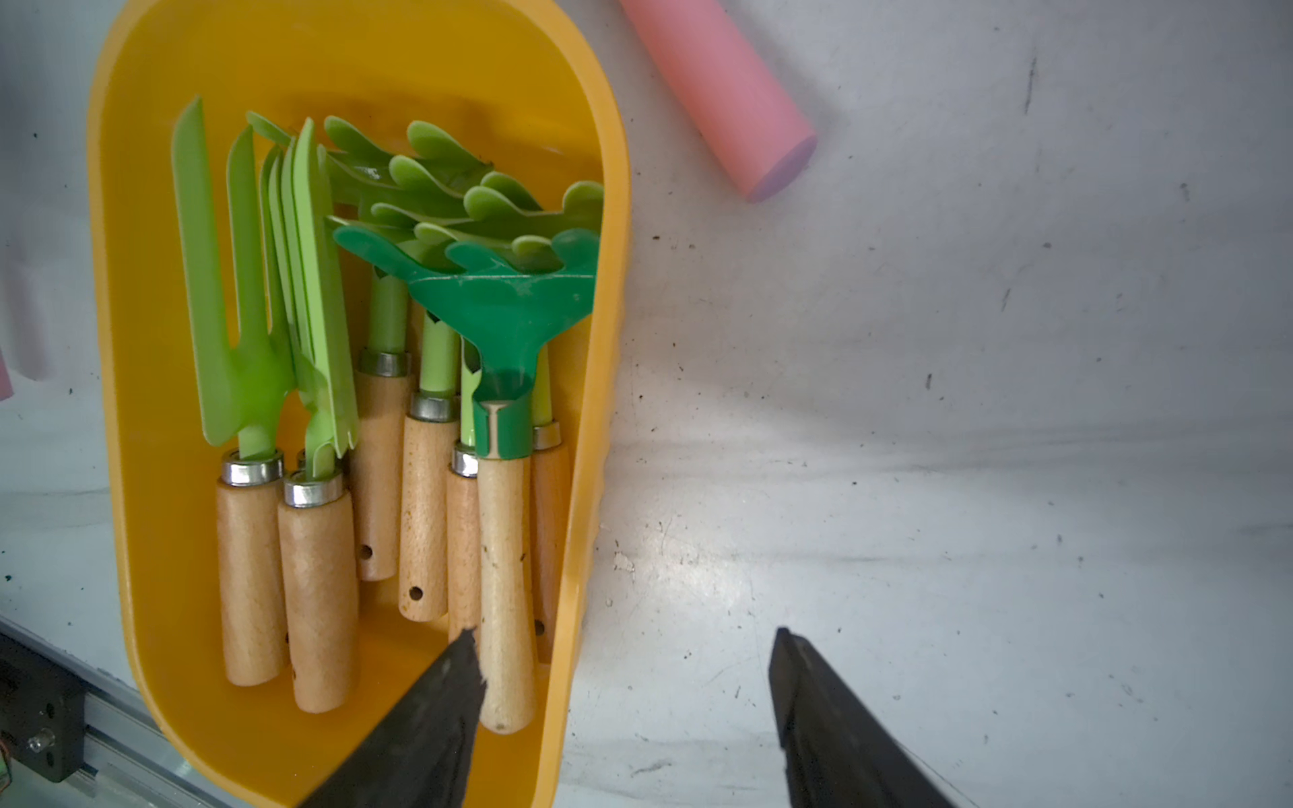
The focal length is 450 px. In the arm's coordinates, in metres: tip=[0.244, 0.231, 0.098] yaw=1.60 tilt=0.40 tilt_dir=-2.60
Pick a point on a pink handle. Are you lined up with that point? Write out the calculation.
Pink handle: pixel (756, 130)
Where the gripper would land: (678, 516)
Gap right in the picture ≈ 0.023 m
Gap up in the picture ≈ 0.119 m
Picture right, in the arm's axes = (cos(yaw), sin(yaw)) = (cos(1.60), sin(1.60)) = (-0.029, 1.000)
Picture up, in the arm's axes = (-sin(yaw), cos(yaw)) = (-1.000, -0.029)
Move = gap right × picture right + gap up × picture up = 0.023 × (-0.029, 1.000) + 0.119 × (-1.000, -0.029) = (-0.120, 0.020) m
Target = tip + move = (0.244, 0.231) + (-0.120, 0.020) = (0.124, 0.251) m
Distance to move = √((-0.120)² + 0.020²) = 0.122 m
Lined up (within 0.02 m)? 0.122 ≥ 0.02, so no
